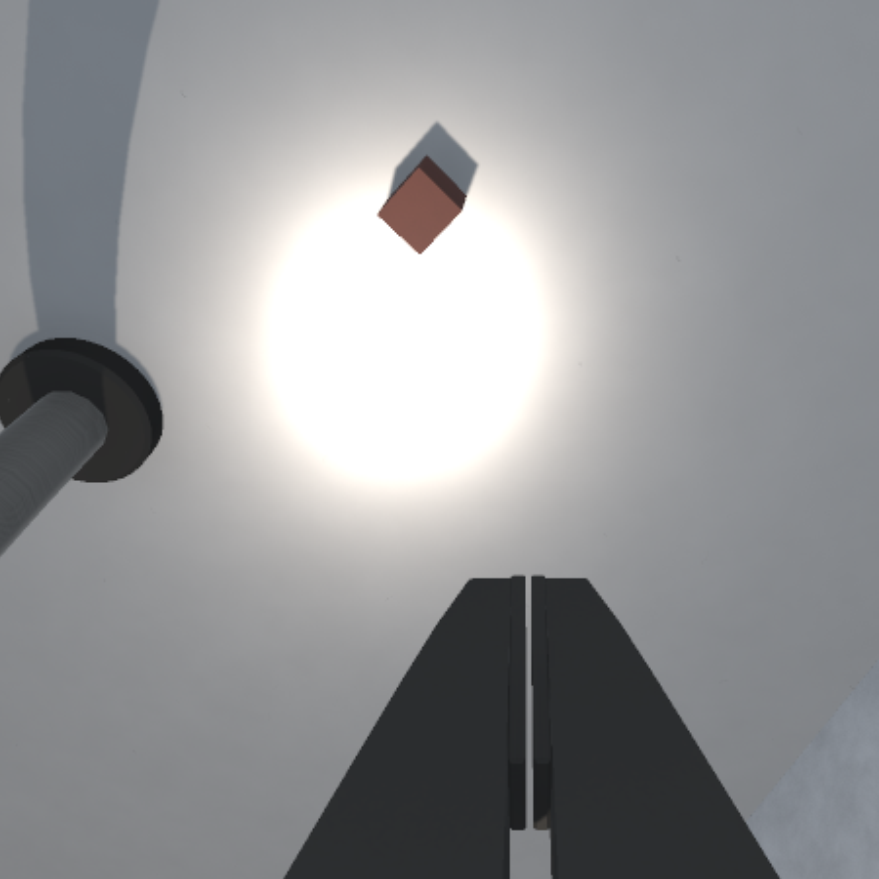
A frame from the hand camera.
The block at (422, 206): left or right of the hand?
left

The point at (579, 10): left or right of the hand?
right

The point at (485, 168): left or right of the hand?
left

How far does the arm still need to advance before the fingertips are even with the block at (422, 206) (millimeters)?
around 283 millimeters

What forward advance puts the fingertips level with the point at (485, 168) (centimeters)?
around 31.5 centimeters

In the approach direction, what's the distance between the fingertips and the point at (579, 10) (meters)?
around 0.316 meters

